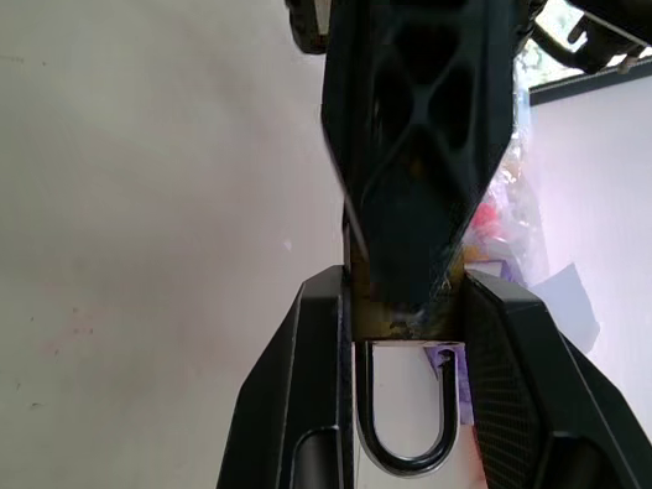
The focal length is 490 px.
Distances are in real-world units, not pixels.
Prompt: distance between the spot at (x=384, y=333) and the spot at (x=376, y=140)?
Response: 3.6 cm

Prompt: Is the spot at (x=384, y=333) farther from the camera than the spot at (x=259, y=400), or is it the other way around?
Response: The spot at (x=384, y=333)

Prompt: Taking depth into account, what's the distance between the spot at (x=259, y=400) and the spot at (x=298, y=21)?
Response: 9.0 cm

Prompt: Not the pixel distance, the real one: how far is the spot at (x=467, y=162) from the spot at (x=615, y=9)?
Response: 9.8 cm

Prompt: What distance is the spot at (x=615, y=9) from the camera at?
Response: 13.0 cm

Prompt: Work out how far the spot at (x=298, y=21) is from the camera's viewpoint.
Response: 11.6 cm

Prompt: I'd like the distance from the camera to the spot at (x=467, y=162).
Response: 6.9 cm

